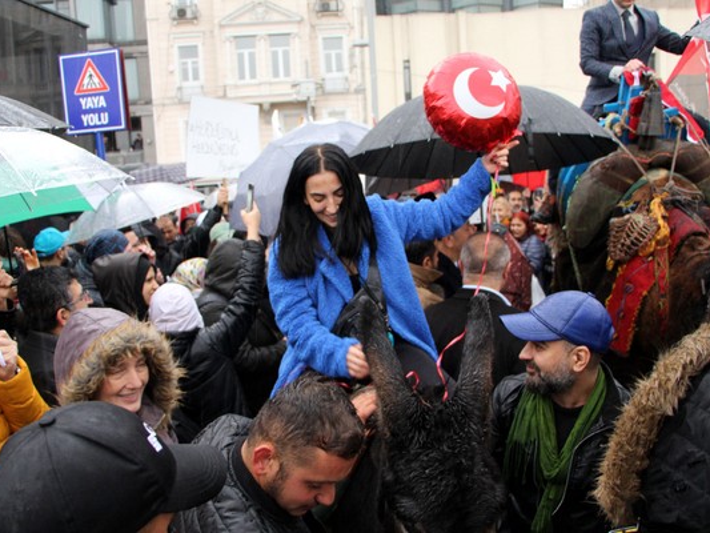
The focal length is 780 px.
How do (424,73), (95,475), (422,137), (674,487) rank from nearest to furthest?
(95,475) → (674,487) → (422,137) → (424,73)

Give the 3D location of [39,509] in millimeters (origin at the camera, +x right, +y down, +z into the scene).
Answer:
(-691, 532, 1709)

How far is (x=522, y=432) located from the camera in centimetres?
317

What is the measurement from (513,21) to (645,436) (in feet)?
104

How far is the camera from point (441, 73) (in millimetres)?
3552

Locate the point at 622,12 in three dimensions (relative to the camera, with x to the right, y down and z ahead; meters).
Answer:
(1.94, -1.84, 5.62)

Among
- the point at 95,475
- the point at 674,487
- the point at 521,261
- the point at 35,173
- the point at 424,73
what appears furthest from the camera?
the point at 424,73

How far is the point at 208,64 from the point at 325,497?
43709 millimetres

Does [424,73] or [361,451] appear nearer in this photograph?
[361,451]

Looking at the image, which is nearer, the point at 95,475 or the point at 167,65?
the point at 95,475

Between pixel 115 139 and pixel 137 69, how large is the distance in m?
5.81

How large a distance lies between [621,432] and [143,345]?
6.26ft

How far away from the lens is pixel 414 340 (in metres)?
3.21

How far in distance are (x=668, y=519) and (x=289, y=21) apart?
43.6m

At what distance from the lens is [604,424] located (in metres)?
3.00

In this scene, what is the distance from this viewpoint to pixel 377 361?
8.04 ft

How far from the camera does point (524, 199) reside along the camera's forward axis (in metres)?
10.4

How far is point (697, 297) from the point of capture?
405cm

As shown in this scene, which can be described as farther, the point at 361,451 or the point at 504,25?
the point at 504,25

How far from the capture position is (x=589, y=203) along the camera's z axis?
479cm

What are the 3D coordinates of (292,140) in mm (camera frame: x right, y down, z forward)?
(-588, -1183, 7313)

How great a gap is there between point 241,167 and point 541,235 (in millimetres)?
3736

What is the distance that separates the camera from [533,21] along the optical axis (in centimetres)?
3118
